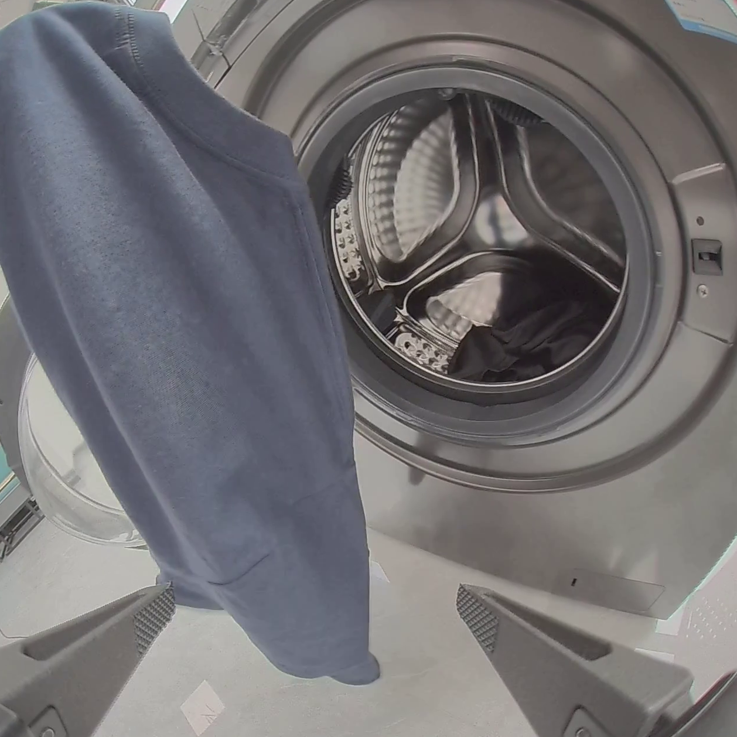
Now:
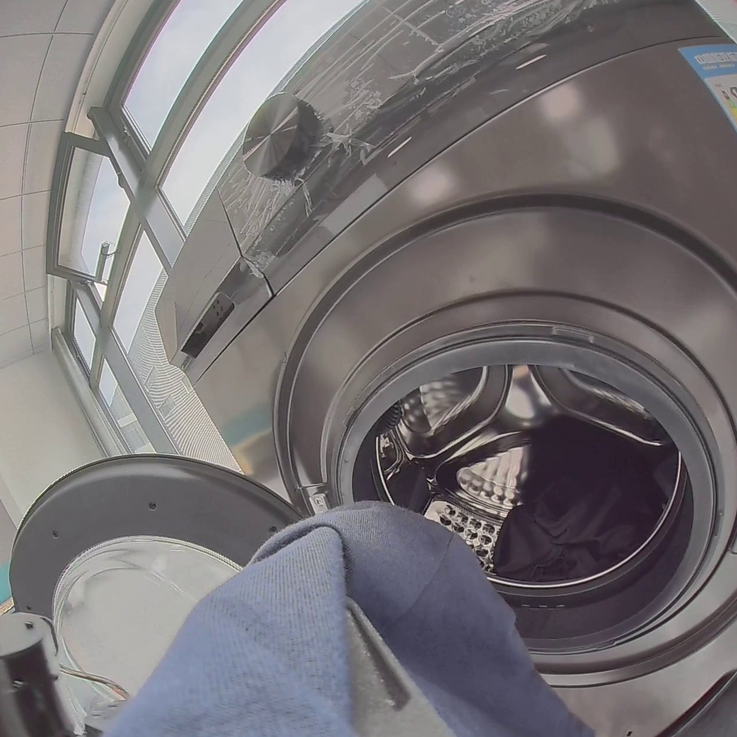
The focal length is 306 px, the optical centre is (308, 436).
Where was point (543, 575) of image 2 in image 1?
[493, 380]
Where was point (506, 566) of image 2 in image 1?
[458, 373]
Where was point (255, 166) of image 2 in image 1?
out of view
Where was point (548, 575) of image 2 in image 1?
[497, 379]
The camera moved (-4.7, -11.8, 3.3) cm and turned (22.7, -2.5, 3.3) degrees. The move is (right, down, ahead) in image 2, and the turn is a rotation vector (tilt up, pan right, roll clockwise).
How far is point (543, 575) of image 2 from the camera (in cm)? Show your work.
Same point in image 1: (493, 380)
Lens distortion: too large to triangulate
Estimated depth ≈ 29.1 cm
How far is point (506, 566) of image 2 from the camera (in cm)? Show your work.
Same point in image 1: (458, 373)
Lens distortion: too large to triangulate
Estimated depth ≈ 33.2 cm
